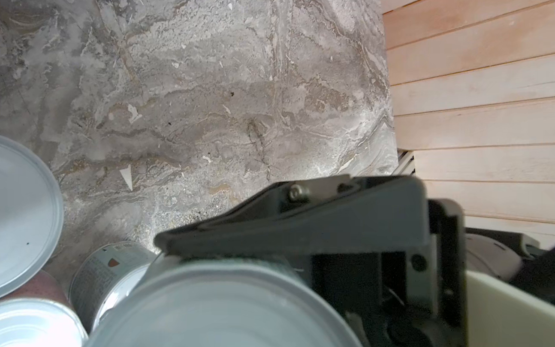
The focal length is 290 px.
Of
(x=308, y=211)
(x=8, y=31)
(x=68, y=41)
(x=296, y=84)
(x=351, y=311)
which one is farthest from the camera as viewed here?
(x=296, y=84)

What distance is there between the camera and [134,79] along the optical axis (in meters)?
0.221

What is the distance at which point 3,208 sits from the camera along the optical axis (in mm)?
115

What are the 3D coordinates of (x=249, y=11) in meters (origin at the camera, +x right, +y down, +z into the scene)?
(-0.033, -0.165, 0.322)

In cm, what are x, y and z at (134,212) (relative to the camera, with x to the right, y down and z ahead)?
(-12.1, 3.1, 22.3)

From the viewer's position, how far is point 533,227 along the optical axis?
673 mm

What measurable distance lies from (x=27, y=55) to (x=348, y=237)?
0.715ft

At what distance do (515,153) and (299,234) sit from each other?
0.697 metres

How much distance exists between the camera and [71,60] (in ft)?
0.604

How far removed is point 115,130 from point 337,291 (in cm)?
19.0

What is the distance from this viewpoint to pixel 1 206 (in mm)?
114

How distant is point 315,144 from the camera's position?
0.428 m

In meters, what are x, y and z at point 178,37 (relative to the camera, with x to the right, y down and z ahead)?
(-0.091, -0.115, 0.253)

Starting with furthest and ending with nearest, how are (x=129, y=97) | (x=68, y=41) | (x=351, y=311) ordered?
(x=129, y=97)
(x=68, y=41)
(x=351, y=311)

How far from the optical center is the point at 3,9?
0.153 meters

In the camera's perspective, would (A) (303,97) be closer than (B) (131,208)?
No

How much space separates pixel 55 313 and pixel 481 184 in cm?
76.5

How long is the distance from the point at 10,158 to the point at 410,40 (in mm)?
698

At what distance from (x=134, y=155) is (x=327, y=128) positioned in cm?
30.0

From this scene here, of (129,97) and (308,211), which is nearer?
(308,211)

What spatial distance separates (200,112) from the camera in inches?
10.73

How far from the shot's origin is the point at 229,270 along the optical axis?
0.067m

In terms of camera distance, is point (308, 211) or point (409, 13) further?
point (409, 13)
